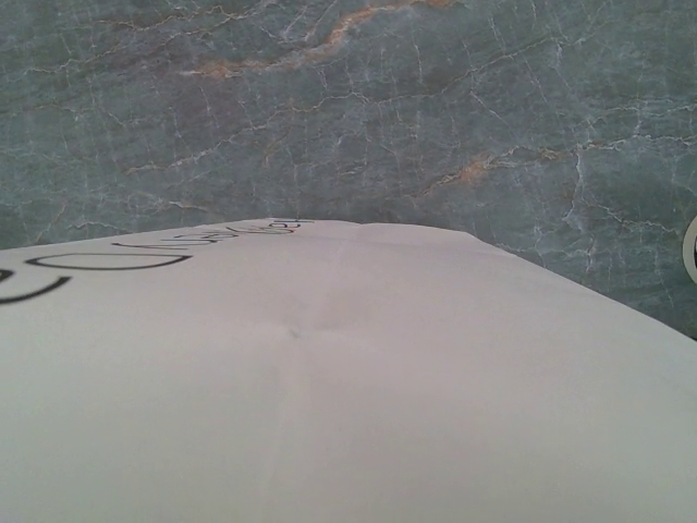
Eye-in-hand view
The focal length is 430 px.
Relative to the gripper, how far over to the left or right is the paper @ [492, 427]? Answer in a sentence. The left/right displacement of the paper @ [492, 427] relative to the tool tip is 2.1 centimetres right.
